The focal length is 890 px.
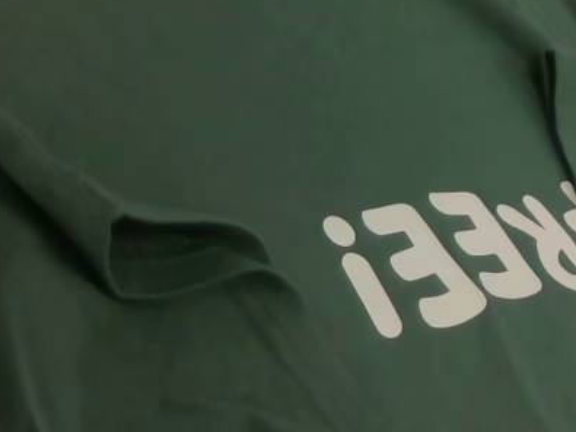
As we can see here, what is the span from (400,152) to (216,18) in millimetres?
93

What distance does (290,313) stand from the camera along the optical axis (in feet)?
0.91

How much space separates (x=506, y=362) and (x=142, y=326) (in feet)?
0.47

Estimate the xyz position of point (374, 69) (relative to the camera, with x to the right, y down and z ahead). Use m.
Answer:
(0.038, -0.065, 0.402)

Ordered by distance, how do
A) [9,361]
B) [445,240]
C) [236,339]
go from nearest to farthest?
[9,361], [236,339], [445,240]

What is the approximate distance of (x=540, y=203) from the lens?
1.305ft

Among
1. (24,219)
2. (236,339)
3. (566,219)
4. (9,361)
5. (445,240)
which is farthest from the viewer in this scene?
(566,219)

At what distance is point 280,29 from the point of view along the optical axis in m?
0.39

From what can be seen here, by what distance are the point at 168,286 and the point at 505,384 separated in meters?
0.13

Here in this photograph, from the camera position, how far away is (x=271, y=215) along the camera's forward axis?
30.6cm

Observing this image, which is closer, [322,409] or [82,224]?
[82,224]

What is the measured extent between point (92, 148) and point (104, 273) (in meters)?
0.07

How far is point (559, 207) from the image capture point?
0.40 m

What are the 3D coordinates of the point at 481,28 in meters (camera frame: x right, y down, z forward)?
(0.100, -0.097, 0.476)

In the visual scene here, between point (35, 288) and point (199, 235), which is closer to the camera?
point (35, 288)

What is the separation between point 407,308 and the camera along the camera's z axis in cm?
30.9

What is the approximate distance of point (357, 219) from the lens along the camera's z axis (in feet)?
1.08

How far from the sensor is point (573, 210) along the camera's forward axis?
1.341 feet

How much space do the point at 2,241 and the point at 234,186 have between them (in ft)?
0.34

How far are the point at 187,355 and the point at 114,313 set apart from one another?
0.03 metres

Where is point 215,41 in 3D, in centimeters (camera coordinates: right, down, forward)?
(-2.9, -6.9, 35.6)

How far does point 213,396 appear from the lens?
9.41 inches

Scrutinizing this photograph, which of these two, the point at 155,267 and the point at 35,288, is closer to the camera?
the point at 35,288
